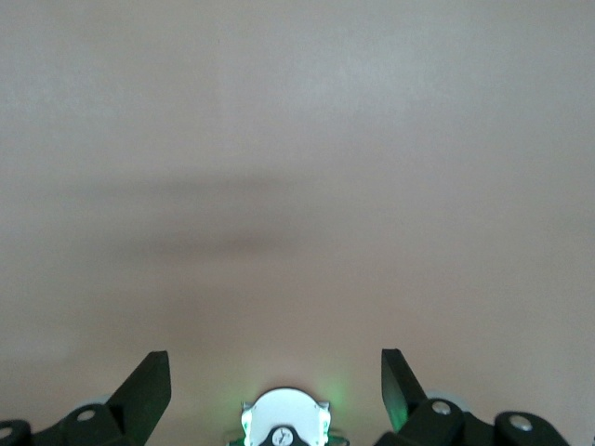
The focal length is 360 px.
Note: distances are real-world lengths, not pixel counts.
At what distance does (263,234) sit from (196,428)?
48.3 centimetres

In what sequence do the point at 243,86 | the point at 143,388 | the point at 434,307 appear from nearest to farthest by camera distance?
1. the point at 143,388
2. the point at 243,86
3. the point at 434,307

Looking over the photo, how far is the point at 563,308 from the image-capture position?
0.697 metres

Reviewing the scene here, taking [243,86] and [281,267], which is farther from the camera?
[281,267]

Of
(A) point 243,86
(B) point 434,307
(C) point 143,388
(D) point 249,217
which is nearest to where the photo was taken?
(C) point 143,388

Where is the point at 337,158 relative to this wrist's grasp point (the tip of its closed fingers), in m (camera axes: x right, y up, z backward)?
(0.074, 0.173, -0.453)

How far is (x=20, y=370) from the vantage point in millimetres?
745

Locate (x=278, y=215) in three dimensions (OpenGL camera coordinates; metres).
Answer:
(-0.038, 0.017, -0.647)

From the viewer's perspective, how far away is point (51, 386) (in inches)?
29.84

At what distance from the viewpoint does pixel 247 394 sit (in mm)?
762

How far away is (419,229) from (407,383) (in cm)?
56.5

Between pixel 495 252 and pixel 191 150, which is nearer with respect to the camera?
pixel 191 150

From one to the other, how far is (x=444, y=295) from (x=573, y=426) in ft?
1.469

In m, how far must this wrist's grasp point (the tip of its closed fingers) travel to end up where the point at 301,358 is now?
0.609

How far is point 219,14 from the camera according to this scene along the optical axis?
0.554 meters

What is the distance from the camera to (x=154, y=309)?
704 millimetres

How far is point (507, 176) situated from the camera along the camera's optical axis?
622 mm

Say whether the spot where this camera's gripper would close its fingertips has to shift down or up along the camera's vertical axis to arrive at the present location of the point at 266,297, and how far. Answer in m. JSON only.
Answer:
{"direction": "down", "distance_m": 0.082}

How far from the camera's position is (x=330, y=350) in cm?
72.8

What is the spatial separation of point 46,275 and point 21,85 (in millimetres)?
342

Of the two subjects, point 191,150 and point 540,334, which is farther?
point 540,334

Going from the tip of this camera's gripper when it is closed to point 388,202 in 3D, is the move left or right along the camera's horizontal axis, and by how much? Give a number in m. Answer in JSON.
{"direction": "right", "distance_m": 0.167}

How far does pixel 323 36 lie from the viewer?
562 millimetres

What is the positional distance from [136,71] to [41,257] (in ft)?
1.300

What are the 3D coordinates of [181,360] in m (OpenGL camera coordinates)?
(-0.244, -0.282, -0.738)

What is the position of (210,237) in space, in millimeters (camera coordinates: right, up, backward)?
(-164, -24, -659)

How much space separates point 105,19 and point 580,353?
1066mm
